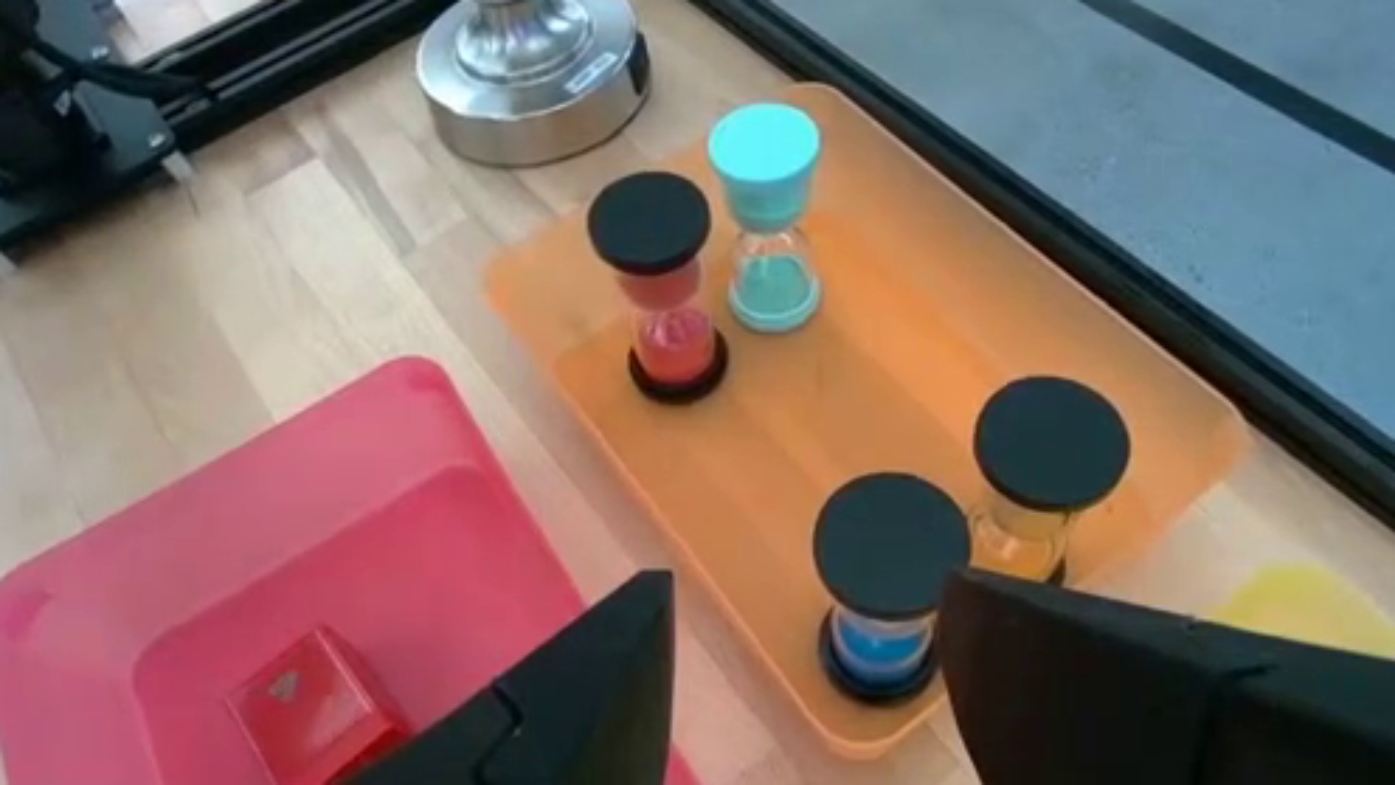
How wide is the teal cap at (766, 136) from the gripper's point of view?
Approximately 0.039 meters.
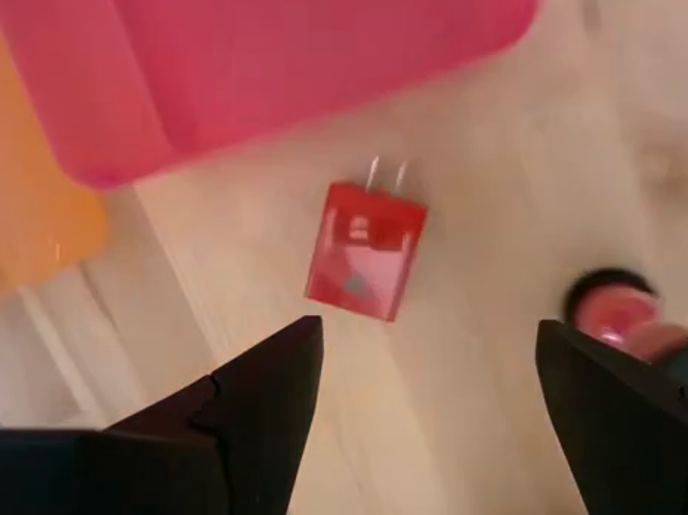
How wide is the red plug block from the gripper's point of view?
Approximately 0.045 meters.
